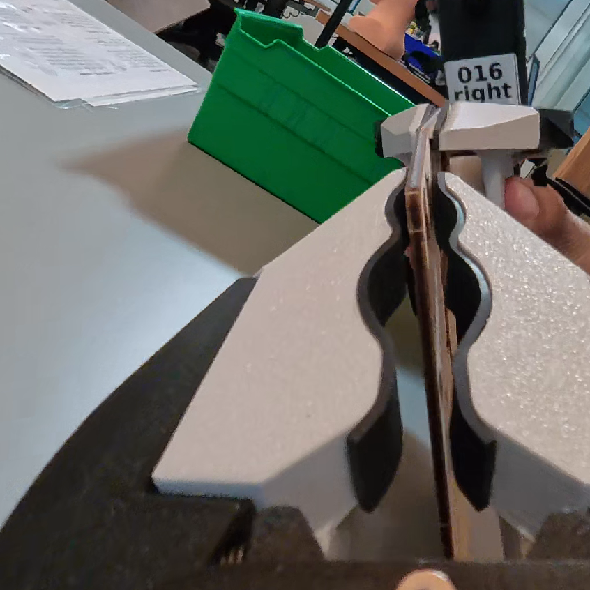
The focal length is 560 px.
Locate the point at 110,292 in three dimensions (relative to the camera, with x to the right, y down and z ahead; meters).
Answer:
(-0.069, -0.004, 0.258)

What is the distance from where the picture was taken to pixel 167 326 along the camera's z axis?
0.843 feet

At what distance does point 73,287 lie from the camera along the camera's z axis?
0.819 feet

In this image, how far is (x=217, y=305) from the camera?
0.096 metres

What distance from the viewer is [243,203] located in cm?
39.8

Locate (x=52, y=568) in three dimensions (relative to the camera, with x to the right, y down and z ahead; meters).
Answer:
(-0.022, 0.027, 0.068)

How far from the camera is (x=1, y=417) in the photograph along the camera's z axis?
19.1 centimetres

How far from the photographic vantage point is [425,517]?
0.236m

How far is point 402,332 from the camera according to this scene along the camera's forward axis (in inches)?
14.26

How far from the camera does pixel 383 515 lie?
22.7cm

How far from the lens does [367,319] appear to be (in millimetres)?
88
